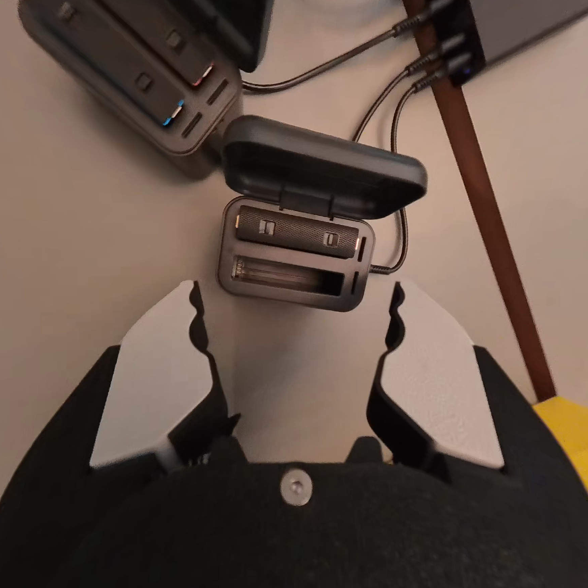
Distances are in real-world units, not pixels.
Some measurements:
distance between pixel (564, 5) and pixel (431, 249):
14.7 centimetres
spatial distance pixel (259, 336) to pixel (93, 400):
12.4 centimetres
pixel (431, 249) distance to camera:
19.7 centimetres
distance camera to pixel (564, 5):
15.3 centimetres
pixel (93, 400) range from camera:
6.9 centimetres
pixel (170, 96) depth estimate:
10.9 centimetres
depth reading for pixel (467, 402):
6.8 centimetres
